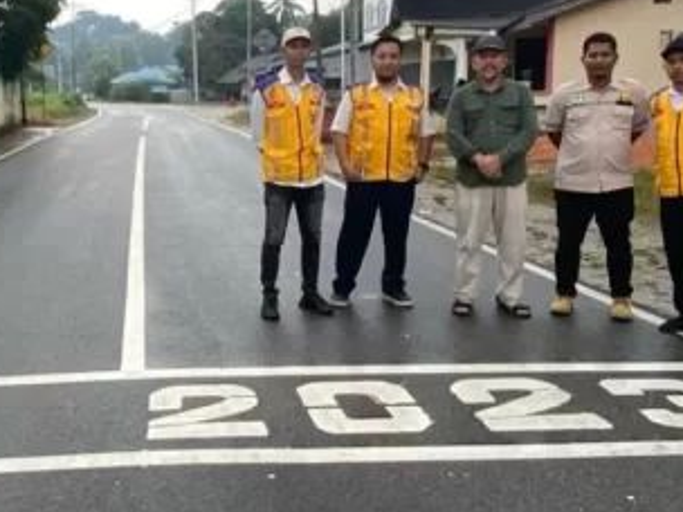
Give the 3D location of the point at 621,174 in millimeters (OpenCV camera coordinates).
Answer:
(1800, -544, 6287)

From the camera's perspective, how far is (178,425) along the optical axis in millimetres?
4190

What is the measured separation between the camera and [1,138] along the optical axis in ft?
87.4

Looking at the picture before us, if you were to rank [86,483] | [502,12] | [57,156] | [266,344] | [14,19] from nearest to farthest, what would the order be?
[86,483] < [266,344] < [57,156] < [14,19] < [502,12]

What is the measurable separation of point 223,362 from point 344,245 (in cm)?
177

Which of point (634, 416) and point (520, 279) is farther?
point (520, 279)

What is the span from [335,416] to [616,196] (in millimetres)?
2902

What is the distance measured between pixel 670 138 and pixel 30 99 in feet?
142

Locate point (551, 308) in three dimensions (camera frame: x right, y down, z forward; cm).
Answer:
(142, 36, 660)

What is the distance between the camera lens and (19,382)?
470cm

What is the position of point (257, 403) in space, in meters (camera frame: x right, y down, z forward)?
(-0.42, 0.72, 4.52)

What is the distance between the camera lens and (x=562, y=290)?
21.6ft

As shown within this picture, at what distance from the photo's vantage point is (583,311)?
6.66 metres

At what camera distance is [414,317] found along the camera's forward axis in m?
6.33

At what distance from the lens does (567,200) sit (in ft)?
21.4

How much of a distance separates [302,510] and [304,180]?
3.16m

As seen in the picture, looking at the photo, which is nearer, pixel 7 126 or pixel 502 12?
pixel 7 126

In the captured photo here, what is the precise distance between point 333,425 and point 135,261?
13.7 ft

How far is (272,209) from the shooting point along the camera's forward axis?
20.6 feet

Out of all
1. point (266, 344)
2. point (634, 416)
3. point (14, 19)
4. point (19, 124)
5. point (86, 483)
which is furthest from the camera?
point (19, 124)

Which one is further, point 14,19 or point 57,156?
point 14,19

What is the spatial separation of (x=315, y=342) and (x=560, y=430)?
5.70 feet

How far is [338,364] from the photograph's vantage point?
5209 millimetres
